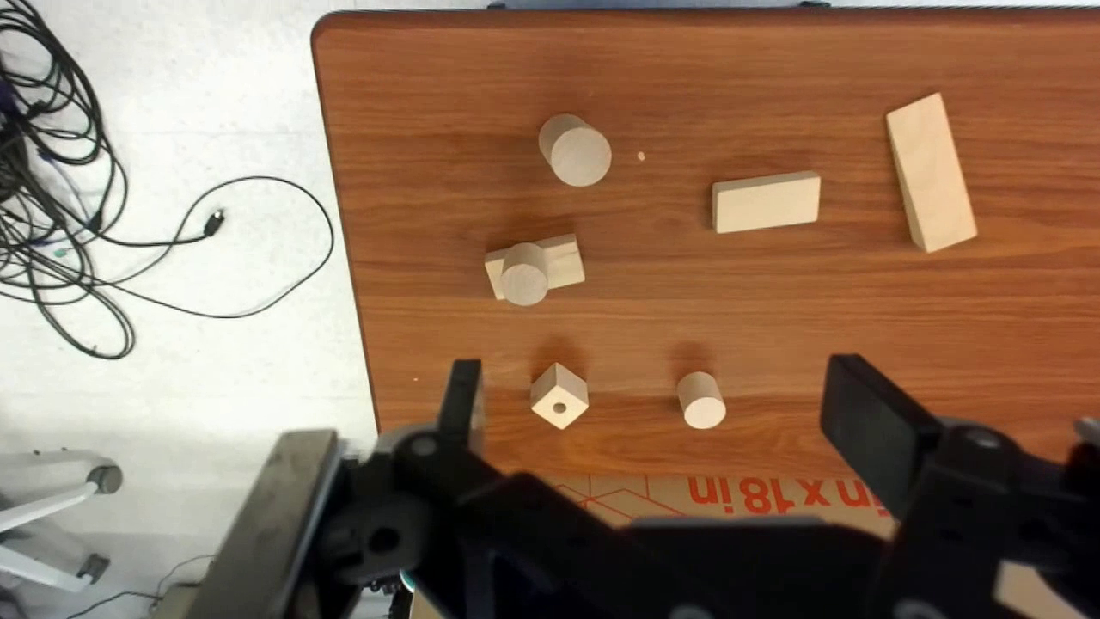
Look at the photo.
Does the wooden cube at (559,397) stretch wider than 2 centimeters? (Y/N)
Answer: Y
How do the tall cylinder at (580,154) and the rectangular block at (766,203) compare, which is closer to the camera?
Answer: tall cylinder
Compare the short cylinder at (703,401) with the wedge at (933,172): which one is closer to the camera?
Answer: wedge
The rectangular block at (766,203), length end to end? Give it in cm.
Answer: 6.3
